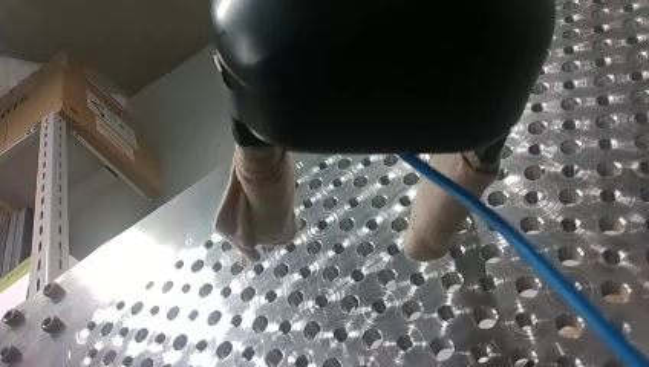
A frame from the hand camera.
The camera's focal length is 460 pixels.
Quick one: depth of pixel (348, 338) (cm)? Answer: Estimated at 19.3cm.
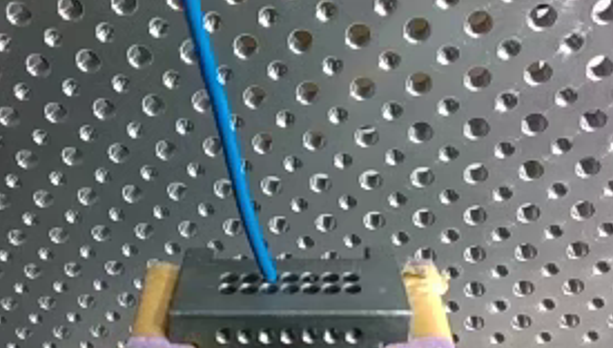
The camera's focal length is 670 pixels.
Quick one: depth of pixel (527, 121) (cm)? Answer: Estimated at 25.1cm.
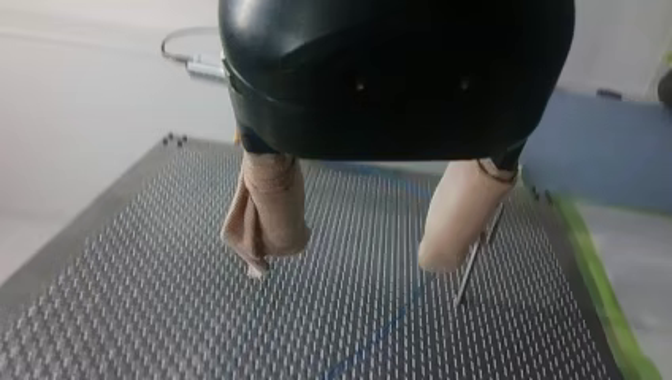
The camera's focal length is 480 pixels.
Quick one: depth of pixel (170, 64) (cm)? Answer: Estimated at 141.6cm.
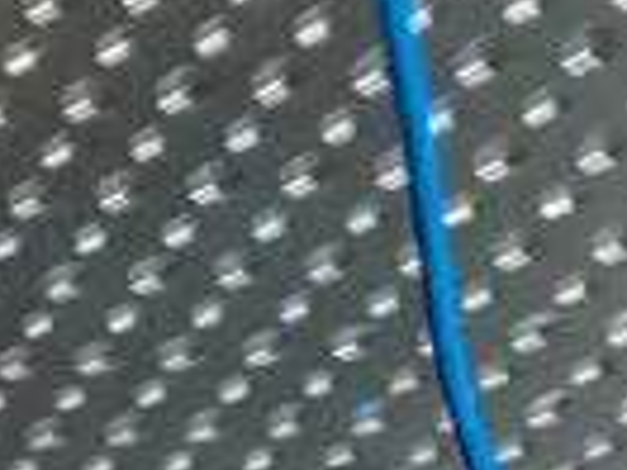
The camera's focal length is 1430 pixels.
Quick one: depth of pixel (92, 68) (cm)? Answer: Estimated at 28.8cm.
